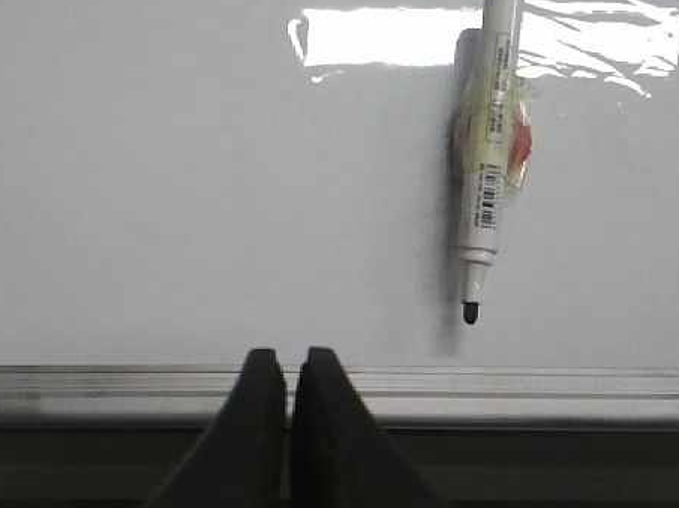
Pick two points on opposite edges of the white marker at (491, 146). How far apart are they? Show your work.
Physical size ≈ 1.7 cm
Opposite edges: (464, 145), (510, 148)
Size in pixels = sqrt((510 - 464)^2 + (148 - 145)^2) = 46 px
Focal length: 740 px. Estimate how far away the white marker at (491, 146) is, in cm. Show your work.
Distance = focal length * physical size / size in pixels = 740 * 1.7 / 46 = 27.3 cm
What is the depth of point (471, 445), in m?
0.271
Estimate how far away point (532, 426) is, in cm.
26.7
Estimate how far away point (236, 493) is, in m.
0.074
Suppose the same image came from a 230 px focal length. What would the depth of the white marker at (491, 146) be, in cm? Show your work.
Distance = focal length * physical size / size in pixels = 230 * 1.7 / 46 = 8.5 cm
